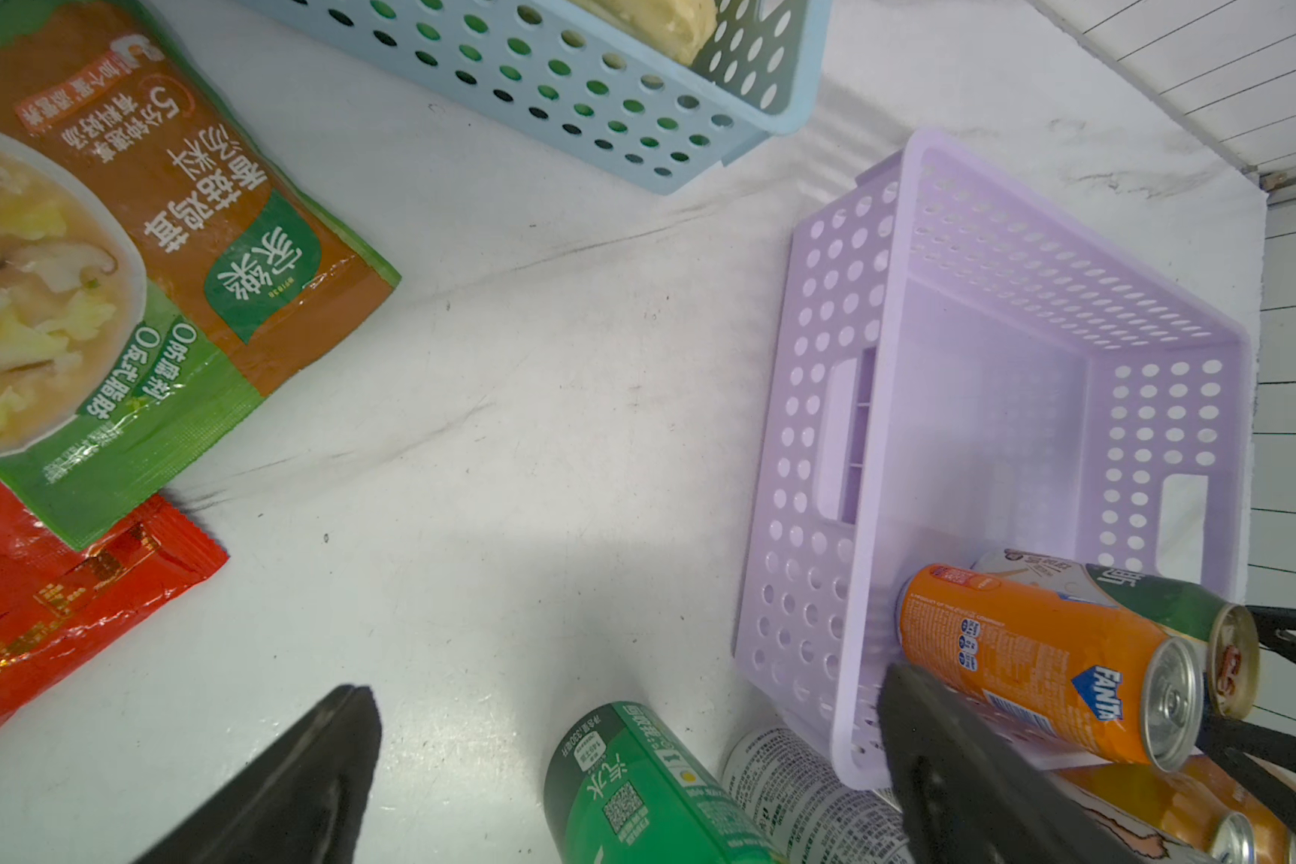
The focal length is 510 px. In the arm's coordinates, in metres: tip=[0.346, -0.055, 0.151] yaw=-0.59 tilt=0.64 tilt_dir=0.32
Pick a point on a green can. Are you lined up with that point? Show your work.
Green can: pixel (637, 805)
Where the gripper would land if lowered straight down: (469, 549)
Gap right in the picture ≈ 0.047 m
Gap up in the picture ≈ -0.078 m
Picture right, in the arm's axes = (cos(yaw), sin(yaw)) = (cos(-0.59), sin(-0.59)) = (0.831, -0.556)
Picture up, in the arm's axes = (-sin(yaw), cos(yaw)) = (0.556, 0.831)
Move = gap right * picture right + gap up * picture up = 0.047 * (0.831, -0.556) + (-0.078) * (0.556, 0.831) = (-0.004, -0.091) m
New position = tip + move = (0.346, -0.055) + (-0.004, -0.091) = (0.342, -0.146) m
Length of the move = sqrt((-0.004)^2 + (-0.091)^2) = 0.091 m
Lined up (within 0.02 m)? 0.091 >= 0.02, so no
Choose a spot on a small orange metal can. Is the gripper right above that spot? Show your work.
Small orange metal can: pixel (1073, 665)
Where the gripper would land if lowered straight down: (469, 549)
Gap right in the picture ≈ 0.244 m
Gap up in the picture ≈ -0.051 m
Picture right, in the arm's axes = (cos(yaw), sin(yaw)) = (cos(-0.59), sin(-0.59)) = (0.831, -0.556)
Picture up, in the arm's axes = (-sin(yaw), cos(yaw)) = (0.556, 0.831)
Move = gap right * picture right + gap up * picture up = 0.244 * (0.831, -0.556) + (-0.051) * (0.556, 0.831) = (0.174, -0.178) m
New position = tip + move = (0.346, -0.055) + (0.174, -0.178) = (0.520, -0.233) m
Length of the move = sqrt(0.174^2 + (-0.178)^2) = 0.249 m
Lined up (within 0.02 m)? 0.249 >= 0.02, so no
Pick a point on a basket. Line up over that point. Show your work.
Basket: pixel (1012, 392)
Where the gripper would land if lowered straight down: (469, 549)
Gap right in the picture ≈ 0.380 m
Gap up in the picture ≈ 0.071 m
Picture right, in the arm's axes = (cos(yaw), sin(yaw)) = (cos(-0.59), sin(-0.59)) = (0.831, -0.556)
Picture up, in the arm's axes = (-sin(yaw), cos(yaw)) = (0.556, 0.831)
Move = gap right * picture right + gap up * picture up = 0.380 * (0.831, -0.556) + 0.071 * (0.556, 0.831) = (0.355, -0.152) m
New position = tip + move = (0.346, -0.055) + (0.355, -0.152) = (0.701, -0.207) m
Length of the move = sqrt(0.355^2 + (-0.152)^2) = 0.386 m
Lined up already (within 0.02 m)? 0.386 >= 0.02, so no
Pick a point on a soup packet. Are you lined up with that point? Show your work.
Soup packet: pixel (101, 276)
Where the gripper would land if lowered straight down: (469, 549)
Gap right in the picture ≈ -0.116 m
Gap up in the picture ≈ 0.093 m
Picture right, in the arm's axes = (cos(yaw), sin(yaw)) = (cos(-0.59), sin(-0.59)) = (0.831, -0.556)
Picture up, in the arm's axes = (-sin(yaw), cos(yaw)) = (0.556, 0.831)
Move = gap right * picture right + gap up * picture up = -0.116 * (0.831, -0.556) + 0.093 * (0.556, 0.831) = (-0.045, 0.142) m
New position = tip + move = (0.346, -0.055) + (-0.045, 0.142) = (0.301, 0.087) m
Length of the move = sqrt((-0.045)^2 + 0.142^2) = 0.149 m
Lined up (within 0.02 m)? 0.149 >= 0.02, so no
